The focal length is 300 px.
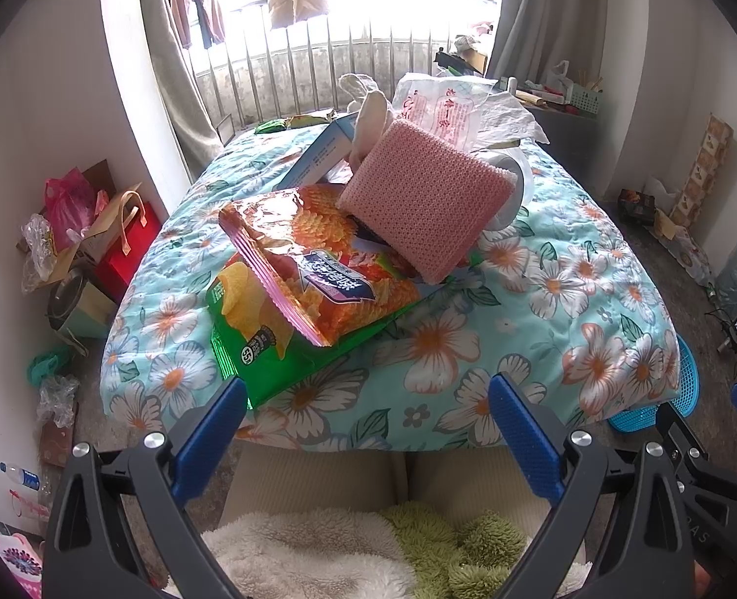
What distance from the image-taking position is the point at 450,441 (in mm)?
184

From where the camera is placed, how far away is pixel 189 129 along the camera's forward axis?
3.496ft

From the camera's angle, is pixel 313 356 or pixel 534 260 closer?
pixel 313 356

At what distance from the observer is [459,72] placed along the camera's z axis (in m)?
1.32

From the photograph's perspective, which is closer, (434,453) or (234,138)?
(434,453)

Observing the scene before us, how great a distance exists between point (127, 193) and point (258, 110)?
5.518 ft

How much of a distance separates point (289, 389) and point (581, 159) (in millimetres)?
1669

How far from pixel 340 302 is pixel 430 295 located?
0.09m

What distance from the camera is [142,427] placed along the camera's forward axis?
0.18 metres

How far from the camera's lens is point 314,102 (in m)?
1.98

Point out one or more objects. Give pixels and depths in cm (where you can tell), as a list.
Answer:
- floral bed (539, 326): 20.0 cm
- orange snack bag (313, 262): 17.1 cm
- pink sponge (426, 208): 18.2 cm
- white tape roll (509, 208)
- blue-white box (323, 149): 24.1 cm
- green chip bag (250, 336): 18.0 cm

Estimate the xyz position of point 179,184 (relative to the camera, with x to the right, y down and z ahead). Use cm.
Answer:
(-83.3, -50.2, 107.4)

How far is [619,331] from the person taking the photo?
193 millimetres

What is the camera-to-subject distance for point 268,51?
1.54 meters

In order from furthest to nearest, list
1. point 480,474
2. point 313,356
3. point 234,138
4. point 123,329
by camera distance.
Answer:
point 234,138 > point 123,329 > point 480,474 > point 313,356

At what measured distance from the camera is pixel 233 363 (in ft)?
0.57

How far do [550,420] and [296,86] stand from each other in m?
2.49

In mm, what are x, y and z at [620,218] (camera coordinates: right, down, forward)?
(1268, -400, 1083)
